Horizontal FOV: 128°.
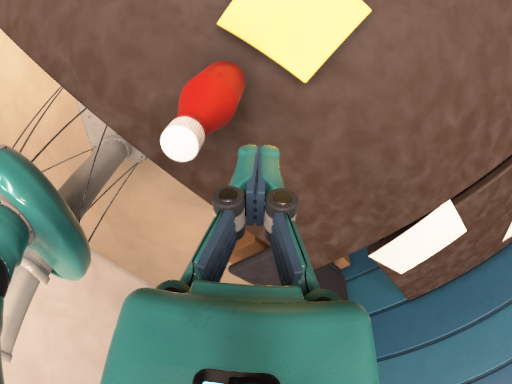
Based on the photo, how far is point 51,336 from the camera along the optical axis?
4.159 feet

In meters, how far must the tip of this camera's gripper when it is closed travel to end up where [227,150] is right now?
0.216

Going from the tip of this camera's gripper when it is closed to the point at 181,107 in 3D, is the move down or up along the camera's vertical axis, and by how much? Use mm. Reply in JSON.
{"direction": "up", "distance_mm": 56}

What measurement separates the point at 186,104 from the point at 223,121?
0.127ft

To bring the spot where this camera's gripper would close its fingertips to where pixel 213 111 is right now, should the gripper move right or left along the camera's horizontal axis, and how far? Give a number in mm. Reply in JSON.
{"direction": "left", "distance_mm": 34}

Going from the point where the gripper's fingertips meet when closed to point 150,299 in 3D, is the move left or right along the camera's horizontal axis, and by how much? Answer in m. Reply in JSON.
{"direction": "left", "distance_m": 0.029}

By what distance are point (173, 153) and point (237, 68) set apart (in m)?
0.156

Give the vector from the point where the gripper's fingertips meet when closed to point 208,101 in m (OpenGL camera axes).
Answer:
(-0.038, 0.060, -0.032)

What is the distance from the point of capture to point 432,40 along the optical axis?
0.195m

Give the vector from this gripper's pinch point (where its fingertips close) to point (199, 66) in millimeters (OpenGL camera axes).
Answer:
(-73, 149, -121)

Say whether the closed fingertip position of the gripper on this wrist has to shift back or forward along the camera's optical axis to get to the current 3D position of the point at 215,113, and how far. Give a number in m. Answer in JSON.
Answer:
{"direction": "forward", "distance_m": 0.036}

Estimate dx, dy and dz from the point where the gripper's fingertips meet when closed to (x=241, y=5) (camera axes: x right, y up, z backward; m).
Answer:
(-0.017, 0.194, -0.058)

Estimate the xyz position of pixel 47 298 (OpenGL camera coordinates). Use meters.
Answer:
(-2.086, -1.065, -1.445)

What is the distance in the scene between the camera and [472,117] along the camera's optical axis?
0.253 meters

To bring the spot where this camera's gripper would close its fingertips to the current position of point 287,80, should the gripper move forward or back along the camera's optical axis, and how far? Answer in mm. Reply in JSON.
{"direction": "forward", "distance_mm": 129}

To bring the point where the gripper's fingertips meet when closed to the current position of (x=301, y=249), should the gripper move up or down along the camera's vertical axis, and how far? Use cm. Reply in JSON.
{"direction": "down", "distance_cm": 3.2}

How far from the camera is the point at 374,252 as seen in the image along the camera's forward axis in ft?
1.743

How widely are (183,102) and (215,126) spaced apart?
0.109 feet

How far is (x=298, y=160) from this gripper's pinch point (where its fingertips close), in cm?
22.2

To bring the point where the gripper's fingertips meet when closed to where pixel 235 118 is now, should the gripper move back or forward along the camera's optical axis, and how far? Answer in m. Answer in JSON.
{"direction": "forward", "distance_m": 0.169}
